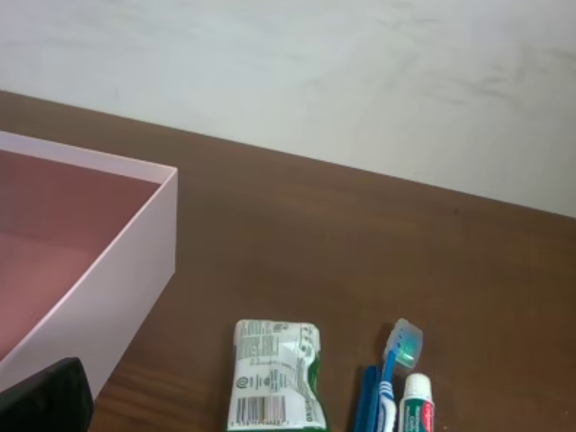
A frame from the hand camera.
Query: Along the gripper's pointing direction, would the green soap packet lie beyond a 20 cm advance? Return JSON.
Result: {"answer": false}
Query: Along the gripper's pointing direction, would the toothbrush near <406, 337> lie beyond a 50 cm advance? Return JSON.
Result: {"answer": false}
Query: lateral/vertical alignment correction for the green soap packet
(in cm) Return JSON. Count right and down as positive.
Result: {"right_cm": -2.1, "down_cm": 12.9}
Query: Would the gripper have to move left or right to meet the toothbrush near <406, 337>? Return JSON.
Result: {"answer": "right"}
